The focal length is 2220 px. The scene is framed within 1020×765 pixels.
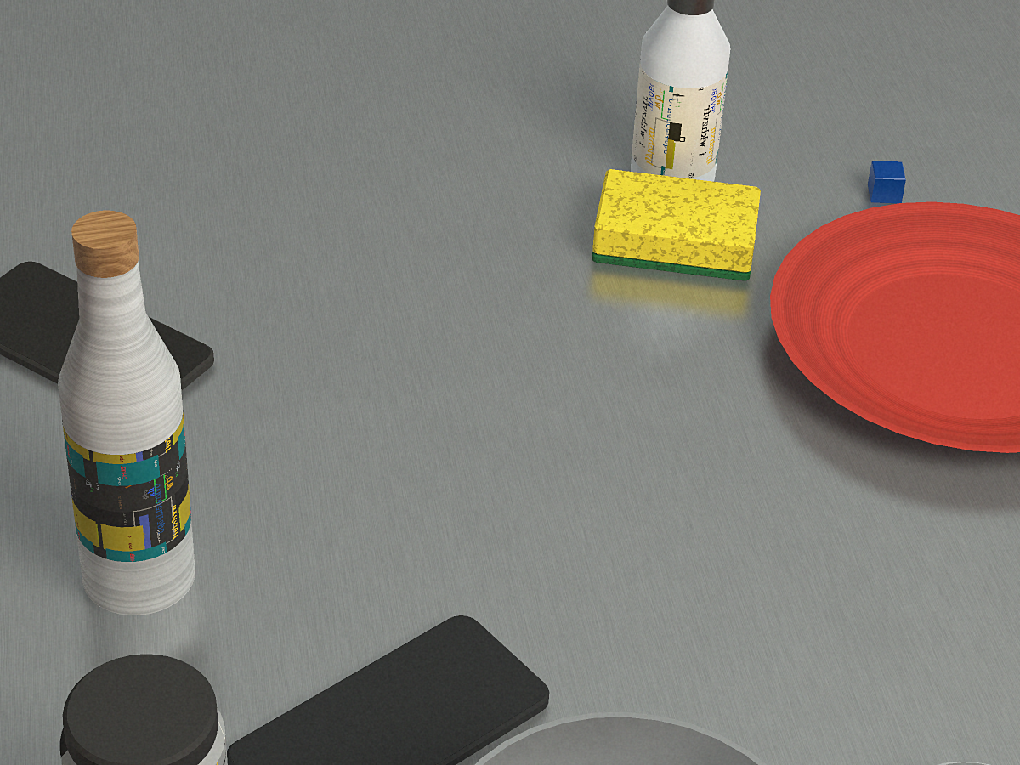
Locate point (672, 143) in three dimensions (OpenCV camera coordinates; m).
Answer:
(0.106, -0.155, 1.443)

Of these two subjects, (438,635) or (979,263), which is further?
(979,263)

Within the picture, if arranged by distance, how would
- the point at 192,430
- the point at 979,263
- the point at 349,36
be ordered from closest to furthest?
1. the point at 192,430
2. the point at 979,263
3. the point at 349,36

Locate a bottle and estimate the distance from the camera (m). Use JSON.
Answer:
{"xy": [124, 432], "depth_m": 1.086}

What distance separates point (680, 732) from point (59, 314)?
524mm

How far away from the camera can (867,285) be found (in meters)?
1.398

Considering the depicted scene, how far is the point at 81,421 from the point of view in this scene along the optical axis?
108.6 cm

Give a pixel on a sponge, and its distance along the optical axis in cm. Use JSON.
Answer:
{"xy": [677, 224], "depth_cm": 140.0}

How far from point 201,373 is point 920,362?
1.418 ft

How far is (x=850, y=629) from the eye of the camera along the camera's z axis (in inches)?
46.55

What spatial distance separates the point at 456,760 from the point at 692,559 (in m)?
0.195

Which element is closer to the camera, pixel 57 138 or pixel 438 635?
pixel 438 635

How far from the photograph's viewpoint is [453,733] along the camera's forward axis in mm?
1107

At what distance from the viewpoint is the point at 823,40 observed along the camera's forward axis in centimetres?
162.7

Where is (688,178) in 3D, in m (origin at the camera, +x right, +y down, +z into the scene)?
(0.115, -0.132, 1.438)

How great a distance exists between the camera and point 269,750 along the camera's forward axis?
43.10 inches

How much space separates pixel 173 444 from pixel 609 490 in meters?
0.268

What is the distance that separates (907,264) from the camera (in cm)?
141.4

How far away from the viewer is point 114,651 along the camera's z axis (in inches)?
45.30
